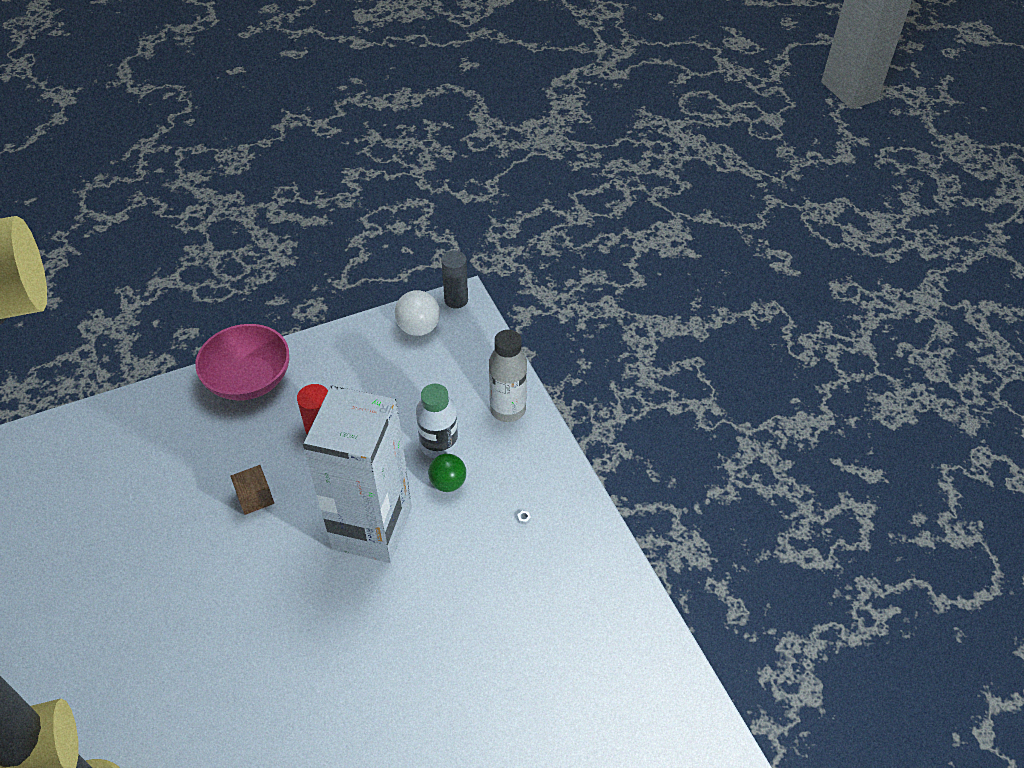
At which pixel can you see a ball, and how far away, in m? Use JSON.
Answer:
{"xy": [447, 472], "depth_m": 1.085}

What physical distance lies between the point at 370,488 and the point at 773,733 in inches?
45.71

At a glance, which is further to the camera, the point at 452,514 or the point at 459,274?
the point at 459,274

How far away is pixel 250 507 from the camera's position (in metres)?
1.09

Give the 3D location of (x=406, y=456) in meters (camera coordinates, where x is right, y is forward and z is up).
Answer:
(-0.122, 1.146, -0.083)

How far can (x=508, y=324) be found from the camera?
240.5cm

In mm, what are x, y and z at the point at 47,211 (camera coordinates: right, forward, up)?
(-1240, 2655, 460)

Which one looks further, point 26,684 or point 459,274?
point 459,274

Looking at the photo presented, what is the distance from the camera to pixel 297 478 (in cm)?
112.6

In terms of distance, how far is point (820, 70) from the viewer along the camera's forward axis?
3.07 m

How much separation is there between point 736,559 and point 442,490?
107.8cm

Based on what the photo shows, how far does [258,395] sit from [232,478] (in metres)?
0.12

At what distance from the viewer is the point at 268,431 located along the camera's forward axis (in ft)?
3.83

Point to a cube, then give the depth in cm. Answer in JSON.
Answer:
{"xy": [252, 489], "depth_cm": 107.7}

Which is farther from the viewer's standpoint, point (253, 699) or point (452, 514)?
point (452, 514)

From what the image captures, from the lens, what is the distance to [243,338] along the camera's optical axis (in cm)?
123.1

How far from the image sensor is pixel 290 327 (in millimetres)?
2397

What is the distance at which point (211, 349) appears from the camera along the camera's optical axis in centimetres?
121.2

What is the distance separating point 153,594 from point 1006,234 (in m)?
2.38
